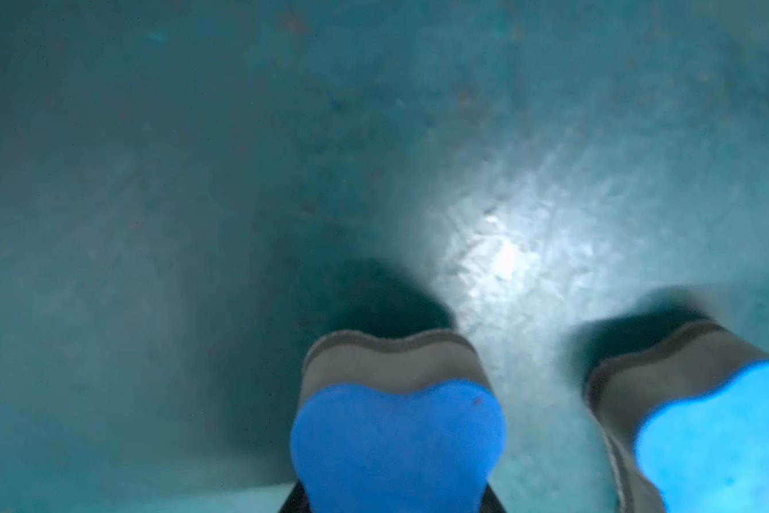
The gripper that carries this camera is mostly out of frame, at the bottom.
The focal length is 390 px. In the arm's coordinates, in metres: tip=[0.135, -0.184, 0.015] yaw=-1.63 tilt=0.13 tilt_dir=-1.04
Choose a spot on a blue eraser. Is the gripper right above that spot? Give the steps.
Blue eraser: pixel (396, 469)
Going straight down, the gripper lands at: (394, 497)
Offset right in the picture ~ 0.000 m
Offset up in the picture ~ 0.025 m
Picture right, in the arm's axes = (cos(yaw), sin(yaw)) = (cos(-1.63), sin(-1.63)) = (-0.059, -0.998)
Picture up, in the arm's axes = (-sin(yaw), cos(yaw)) = (0.998, -0.059)
Move = offset right * picture right + offset up * picture up = 0.000 * (-0.059, -0.998) + 0.025 * (0.998, -0.059) = (0.025, -0.001) m
New position = tip + move = (0.135, -0.184) + (0.025, -0.001) = (0.160, -0.185) m
Length of the move = sqrt(0.025**2 + (-0.001)**2) = 0.025 m
Lined up (within 0.02 m)? 0.025 >= 0.02, so no
